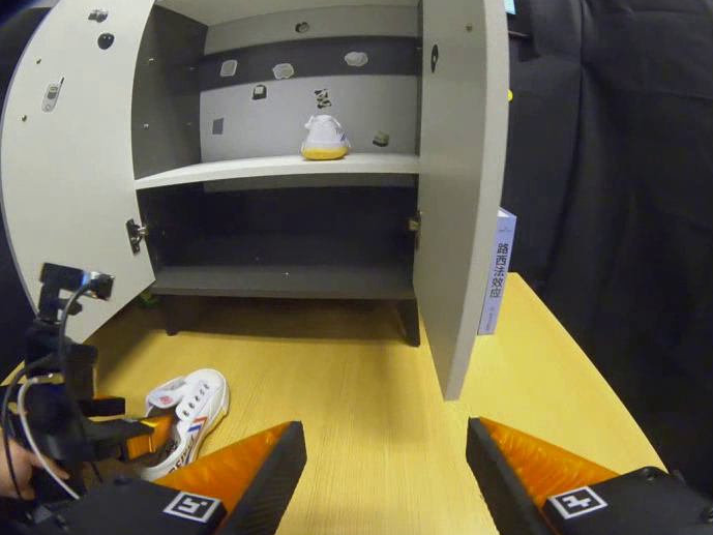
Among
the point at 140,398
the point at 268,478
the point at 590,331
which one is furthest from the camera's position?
the point at 590,331

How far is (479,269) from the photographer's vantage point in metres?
0.22

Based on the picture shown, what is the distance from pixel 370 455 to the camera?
344mm

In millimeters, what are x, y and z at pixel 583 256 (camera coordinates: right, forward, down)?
(723, 881, -49)

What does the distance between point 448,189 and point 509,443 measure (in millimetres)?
239

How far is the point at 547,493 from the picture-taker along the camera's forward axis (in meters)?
0.06

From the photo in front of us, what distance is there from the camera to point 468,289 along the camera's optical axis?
227mm

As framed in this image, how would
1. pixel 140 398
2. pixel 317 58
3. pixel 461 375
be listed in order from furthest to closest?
pixel 317 58
pixel 140 398
pixel 461 375

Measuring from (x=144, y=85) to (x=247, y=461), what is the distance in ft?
2.12

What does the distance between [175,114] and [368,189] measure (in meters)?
0.49

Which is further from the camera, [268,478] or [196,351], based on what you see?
[196,351]

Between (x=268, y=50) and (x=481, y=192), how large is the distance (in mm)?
688

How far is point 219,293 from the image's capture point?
511 mm

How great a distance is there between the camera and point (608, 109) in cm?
66.6

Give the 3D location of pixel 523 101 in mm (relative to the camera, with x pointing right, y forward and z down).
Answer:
(482, 779, -570)

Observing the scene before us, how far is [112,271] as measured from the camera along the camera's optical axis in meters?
0.41

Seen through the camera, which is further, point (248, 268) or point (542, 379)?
point (248, 268)

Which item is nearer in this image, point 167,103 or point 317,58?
point 167,103

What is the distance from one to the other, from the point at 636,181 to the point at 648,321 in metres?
0.44

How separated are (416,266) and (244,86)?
596 mm

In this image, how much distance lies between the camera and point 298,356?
53.9 cm

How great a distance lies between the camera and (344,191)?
2.528 feet

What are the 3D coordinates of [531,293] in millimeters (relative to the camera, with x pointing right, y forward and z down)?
(438, 746, 71)
